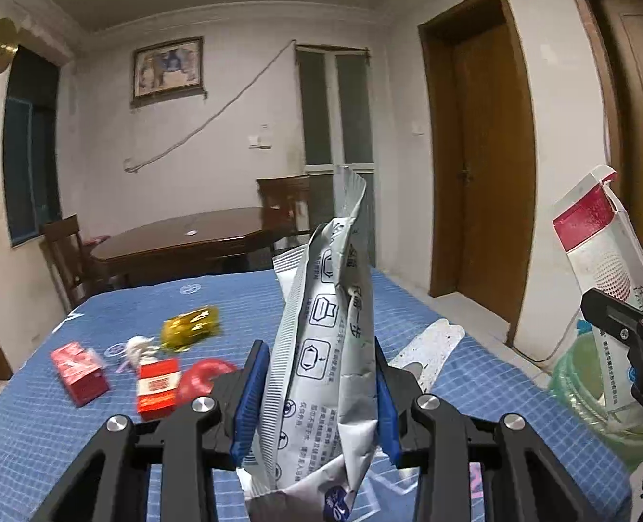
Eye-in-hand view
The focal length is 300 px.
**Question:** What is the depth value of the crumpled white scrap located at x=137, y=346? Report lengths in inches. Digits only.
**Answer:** 13.1

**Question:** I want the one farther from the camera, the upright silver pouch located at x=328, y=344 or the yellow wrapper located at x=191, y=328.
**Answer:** yellow wrapper

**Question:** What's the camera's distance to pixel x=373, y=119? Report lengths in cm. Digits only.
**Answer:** 243.3

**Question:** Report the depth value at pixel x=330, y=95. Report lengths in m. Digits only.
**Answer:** 2.316

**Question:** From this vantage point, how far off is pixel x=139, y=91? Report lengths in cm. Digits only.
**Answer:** 174.9

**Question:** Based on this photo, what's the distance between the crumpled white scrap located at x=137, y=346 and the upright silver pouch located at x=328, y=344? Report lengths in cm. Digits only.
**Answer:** 35.9

